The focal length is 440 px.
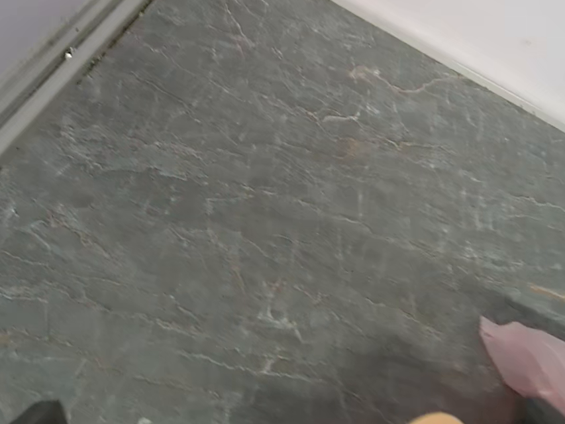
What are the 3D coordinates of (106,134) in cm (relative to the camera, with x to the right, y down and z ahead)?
(-13.3, -5.6, 33.1)

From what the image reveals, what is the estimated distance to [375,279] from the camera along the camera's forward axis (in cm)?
34.8

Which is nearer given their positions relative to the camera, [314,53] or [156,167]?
[156,167]

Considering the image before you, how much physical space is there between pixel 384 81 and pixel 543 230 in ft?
0.64

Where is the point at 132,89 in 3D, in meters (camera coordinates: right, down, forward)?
(-0.121, -0.094, 0.353)

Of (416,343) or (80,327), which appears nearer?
(80,327)

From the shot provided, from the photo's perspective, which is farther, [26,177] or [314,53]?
[314,53]

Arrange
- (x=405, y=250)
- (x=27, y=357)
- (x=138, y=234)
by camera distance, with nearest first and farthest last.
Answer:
(x=27, y=357) → (x=138, y=234) → (x=405, y=250)

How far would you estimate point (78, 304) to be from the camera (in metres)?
0.28

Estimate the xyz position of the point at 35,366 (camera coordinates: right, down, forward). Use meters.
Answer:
(-0.143, 0.083, 0.262)

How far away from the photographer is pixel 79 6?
1.289 ft

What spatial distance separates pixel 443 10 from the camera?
45.6 cm

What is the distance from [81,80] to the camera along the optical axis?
345 millimetres

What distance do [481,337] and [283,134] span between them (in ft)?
0.71

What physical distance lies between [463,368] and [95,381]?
0.834ft

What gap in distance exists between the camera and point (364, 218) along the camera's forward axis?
36.7cm

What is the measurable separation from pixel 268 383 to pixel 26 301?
15.7 centimetres

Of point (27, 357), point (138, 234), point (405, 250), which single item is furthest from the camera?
point (405, 250)

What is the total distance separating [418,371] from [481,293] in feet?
0.29

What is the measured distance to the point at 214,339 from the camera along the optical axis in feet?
0.97

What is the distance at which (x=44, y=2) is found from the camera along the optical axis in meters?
0.35

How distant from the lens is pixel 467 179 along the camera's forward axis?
0.42 m

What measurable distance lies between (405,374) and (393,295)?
0.173ft
